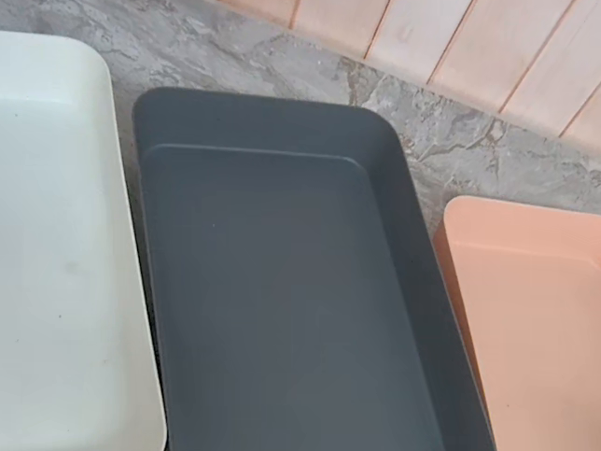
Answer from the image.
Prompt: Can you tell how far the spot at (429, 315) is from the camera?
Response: The camera sees the spot at (429, 315) at a depth of 40.8 cm.

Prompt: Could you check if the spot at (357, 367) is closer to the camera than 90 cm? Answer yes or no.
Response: Yes

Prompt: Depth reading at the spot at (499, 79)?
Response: The z-distance from the camera to the spot at (499, 79) is 61.3 cm.

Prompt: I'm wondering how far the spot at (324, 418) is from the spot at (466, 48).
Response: The distance separating the spot at (466, 48) and the spot at (324, 418) is roughly 36.8 cm.

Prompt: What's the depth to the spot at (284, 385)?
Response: The distance between the lens and the spot at (284, 385) is 37.2 cm.

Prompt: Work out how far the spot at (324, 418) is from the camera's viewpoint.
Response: In this image, the depth of the spot at (324, 418) is roughly 36.6 cm.

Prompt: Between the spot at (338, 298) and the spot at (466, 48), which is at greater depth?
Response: Between the spot at (466, 48) and the spot at (338, 298), the one that lies farther from the camera is the spot at (466, 48).

